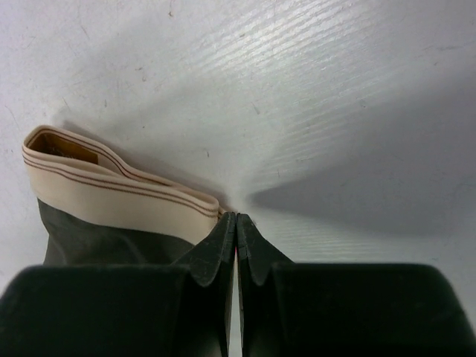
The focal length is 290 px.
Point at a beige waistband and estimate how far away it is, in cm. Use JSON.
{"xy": [79, 178], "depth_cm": 16.0}
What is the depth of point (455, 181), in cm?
11.3
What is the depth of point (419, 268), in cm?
3.4
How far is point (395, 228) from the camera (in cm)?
13.2
